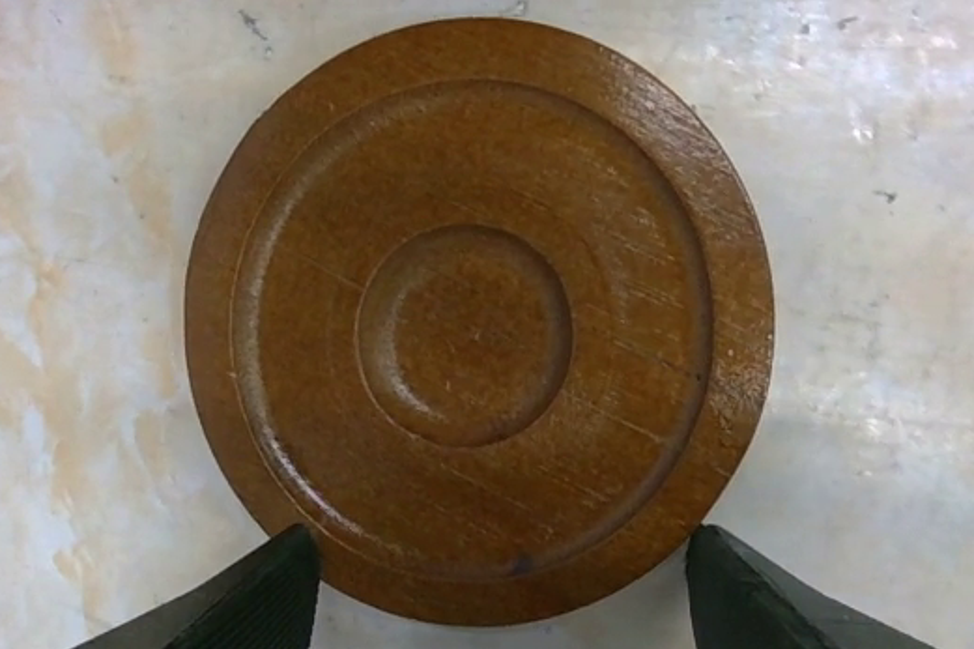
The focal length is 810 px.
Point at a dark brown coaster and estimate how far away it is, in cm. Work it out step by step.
Pixel: (479, 294)
Endpoints: (186, 322), (773, 322)
Size in the image = 773 - 186 = 587 px
True size: about 10.9 cm
Distance = focal length * true size / size in the image = 810 * 10.9 / 587 = 15.0 cm
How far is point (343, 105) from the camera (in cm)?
14.6
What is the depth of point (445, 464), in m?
0.15
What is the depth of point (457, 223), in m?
0.14
